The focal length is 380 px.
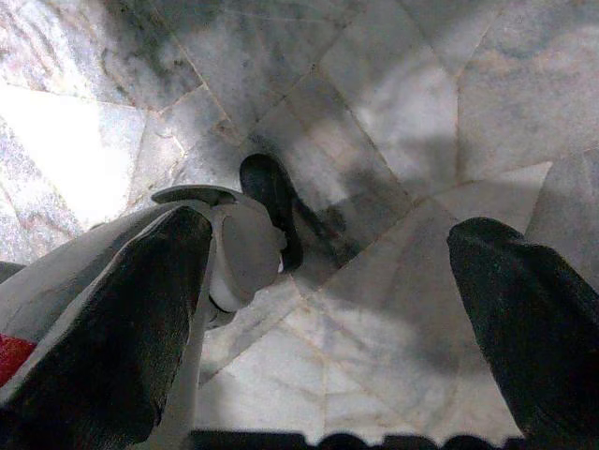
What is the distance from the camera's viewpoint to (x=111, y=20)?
58.1 centimetres

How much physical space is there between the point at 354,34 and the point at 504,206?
1.177 ft

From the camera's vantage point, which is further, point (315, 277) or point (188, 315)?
point (315, 277)

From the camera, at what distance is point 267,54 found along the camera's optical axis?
577 millimetres

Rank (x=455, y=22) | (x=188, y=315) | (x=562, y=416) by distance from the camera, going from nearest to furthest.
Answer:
(x=562, y=416) → (x=188, y=315) → (x=455, y=22)

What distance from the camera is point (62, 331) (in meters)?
0.061

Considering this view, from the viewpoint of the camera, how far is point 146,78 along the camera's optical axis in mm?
592

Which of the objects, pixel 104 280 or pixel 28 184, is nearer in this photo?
pixel 104 280

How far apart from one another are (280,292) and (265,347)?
10.6 cm

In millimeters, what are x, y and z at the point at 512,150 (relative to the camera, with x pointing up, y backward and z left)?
(110, -591, -334)

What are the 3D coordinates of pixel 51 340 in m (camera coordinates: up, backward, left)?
(-0.019, -0.061, 0.040)

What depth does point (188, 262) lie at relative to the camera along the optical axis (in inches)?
3.49

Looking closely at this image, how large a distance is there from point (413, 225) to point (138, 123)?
0.473 metres

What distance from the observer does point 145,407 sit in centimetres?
7.1

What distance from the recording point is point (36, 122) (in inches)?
24.18

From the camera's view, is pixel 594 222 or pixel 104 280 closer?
pixel 104 280

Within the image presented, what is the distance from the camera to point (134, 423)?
0.068 m

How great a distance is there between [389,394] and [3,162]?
76.9cm

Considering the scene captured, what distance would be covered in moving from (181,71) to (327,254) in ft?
1.217

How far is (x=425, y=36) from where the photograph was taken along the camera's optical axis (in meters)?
0.567

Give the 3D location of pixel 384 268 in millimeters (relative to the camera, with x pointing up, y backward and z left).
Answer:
(-80, -628, -140)

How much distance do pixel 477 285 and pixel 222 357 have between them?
0.647 meters

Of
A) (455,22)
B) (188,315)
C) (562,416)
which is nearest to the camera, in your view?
(562,416)
